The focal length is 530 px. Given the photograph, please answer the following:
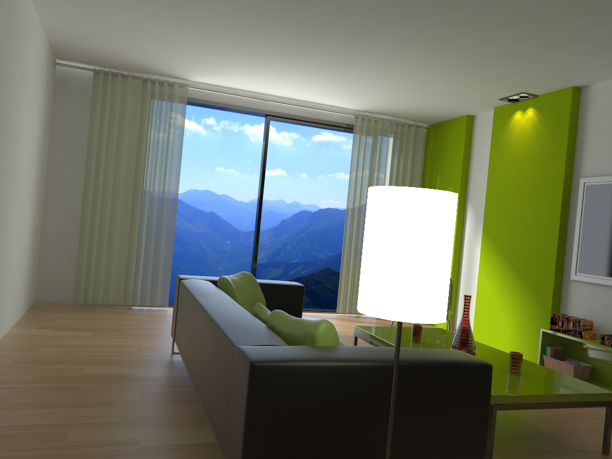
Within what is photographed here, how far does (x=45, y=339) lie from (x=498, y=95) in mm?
4846

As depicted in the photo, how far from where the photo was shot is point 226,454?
6.60 feet

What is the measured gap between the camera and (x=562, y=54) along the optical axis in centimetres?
416

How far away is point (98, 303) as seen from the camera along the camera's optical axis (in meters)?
5.85

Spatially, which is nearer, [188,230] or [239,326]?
[239,326]

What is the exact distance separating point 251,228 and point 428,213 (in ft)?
37.4

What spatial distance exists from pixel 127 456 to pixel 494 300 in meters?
4.38

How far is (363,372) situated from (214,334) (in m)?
0.83

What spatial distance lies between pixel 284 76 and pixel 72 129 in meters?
2.42

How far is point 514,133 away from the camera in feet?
18.5

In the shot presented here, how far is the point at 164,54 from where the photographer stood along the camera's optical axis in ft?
16.9

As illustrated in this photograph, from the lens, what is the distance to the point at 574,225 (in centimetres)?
491

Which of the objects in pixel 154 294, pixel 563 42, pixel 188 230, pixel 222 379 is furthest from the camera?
pixel 188 230

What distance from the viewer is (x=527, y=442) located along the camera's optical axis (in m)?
2.99

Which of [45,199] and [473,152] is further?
[473,152]

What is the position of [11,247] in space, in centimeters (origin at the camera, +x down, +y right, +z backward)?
(14, -234, -420)

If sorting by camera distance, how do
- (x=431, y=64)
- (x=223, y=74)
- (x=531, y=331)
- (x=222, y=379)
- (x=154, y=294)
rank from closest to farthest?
(x=222, y=379), (x=431, y=64), (x=531, y=331), (x=223, y=74), (x=154, y=294)

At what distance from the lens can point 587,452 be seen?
294 centimetres

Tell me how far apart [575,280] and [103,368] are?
404 centimetres

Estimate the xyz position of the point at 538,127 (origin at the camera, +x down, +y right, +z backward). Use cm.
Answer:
(-102, 233, -531)

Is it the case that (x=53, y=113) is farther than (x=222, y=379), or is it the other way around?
(x=53, y=113)

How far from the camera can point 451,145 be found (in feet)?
22.0

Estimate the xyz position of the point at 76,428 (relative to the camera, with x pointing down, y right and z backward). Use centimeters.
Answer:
(98, -114, -262)
